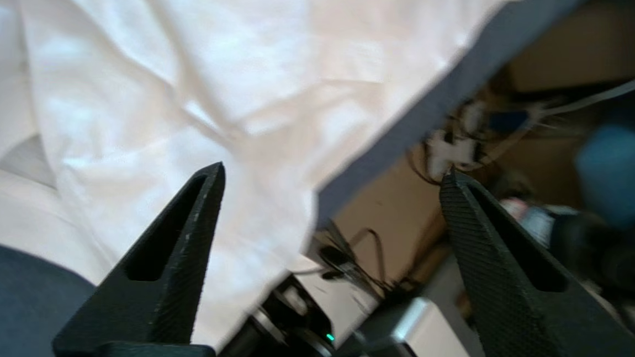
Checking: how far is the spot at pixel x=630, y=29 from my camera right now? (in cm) 86.4
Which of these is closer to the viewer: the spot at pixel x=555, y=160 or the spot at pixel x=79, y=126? spot at pixel x=79, y=126
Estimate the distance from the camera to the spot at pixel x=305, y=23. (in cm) 23.3
